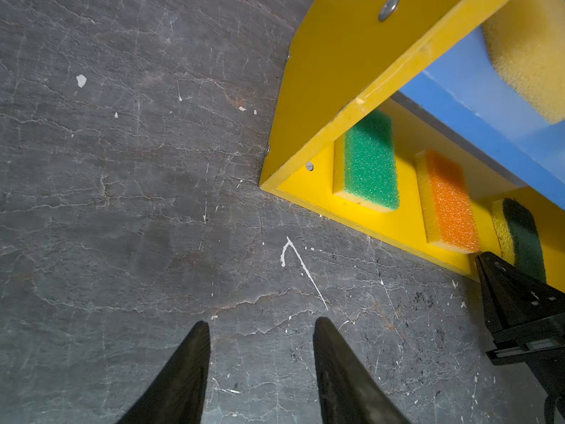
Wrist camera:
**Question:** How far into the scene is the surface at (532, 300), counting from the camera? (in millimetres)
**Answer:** The distance from the camera to the surface at (532, 300) comes out to 292 millimeters.

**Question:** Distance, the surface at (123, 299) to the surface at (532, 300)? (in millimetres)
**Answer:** The distance separating the surface at (123, 299) and the surface at (532, 300) is roughly 406 millimeters.

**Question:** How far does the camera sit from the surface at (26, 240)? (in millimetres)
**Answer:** In camera coordinates, the surface at (26, 240) has a depth of 129 millimeters.

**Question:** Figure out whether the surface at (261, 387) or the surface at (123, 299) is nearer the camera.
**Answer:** Comparing the surface at (123, 299) with the surface at (261, 387), the nearer to the camera is the surface at (123, 299).

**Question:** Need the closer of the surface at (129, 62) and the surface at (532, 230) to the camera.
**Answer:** Between the surface at (129, 62) and the surface at (532, 230), the one more in the foreground is the surface at (129, 62).

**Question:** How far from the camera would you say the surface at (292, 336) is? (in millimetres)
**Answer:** Measured from the camera, the surface at (292, 336) is 197 millimeters away.

